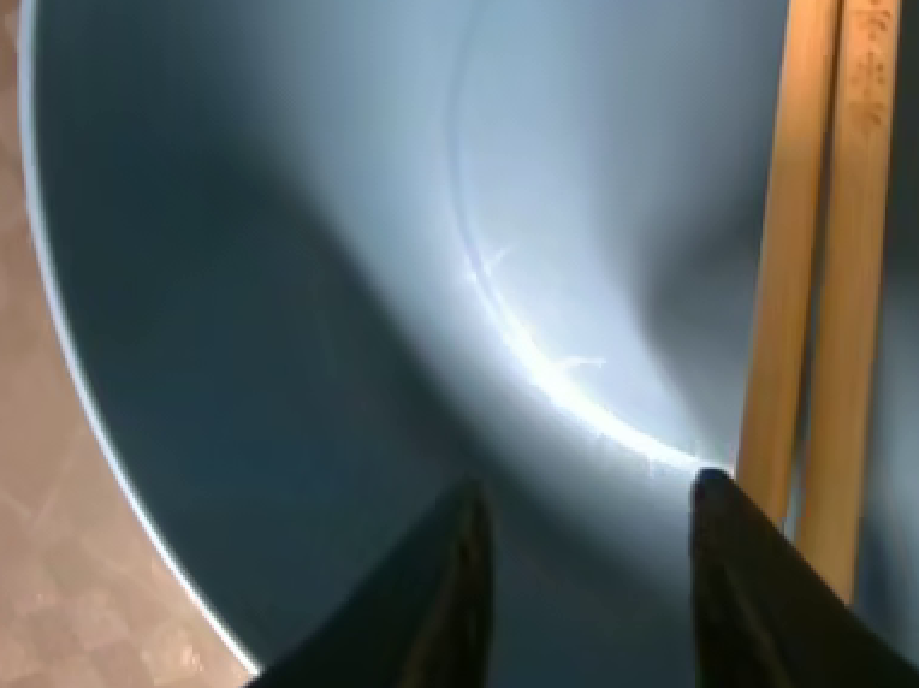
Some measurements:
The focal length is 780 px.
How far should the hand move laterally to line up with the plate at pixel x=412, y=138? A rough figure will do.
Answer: 3 cm left
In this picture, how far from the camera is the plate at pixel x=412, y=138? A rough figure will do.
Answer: 14 cm
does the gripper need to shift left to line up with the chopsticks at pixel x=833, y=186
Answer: nope
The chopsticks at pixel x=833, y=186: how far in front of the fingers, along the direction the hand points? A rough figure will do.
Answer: 3 cm
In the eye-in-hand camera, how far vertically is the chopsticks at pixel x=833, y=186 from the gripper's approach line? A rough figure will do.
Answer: 3 cm up
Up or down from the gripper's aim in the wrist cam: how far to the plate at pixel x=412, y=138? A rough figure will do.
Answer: 3 cm up
